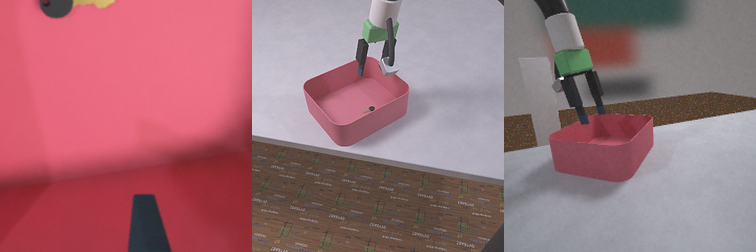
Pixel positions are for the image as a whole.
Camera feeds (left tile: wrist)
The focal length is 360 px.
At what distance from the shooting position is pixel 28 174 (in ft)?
0.867

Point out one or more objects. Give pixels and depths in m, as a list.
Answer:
- bin [166, 89]: 0.242 m

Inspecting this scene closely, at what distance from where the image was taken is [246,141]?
0.289m

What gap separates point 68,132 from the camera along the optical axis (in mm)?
247

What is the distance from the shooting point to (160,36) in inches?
8.52
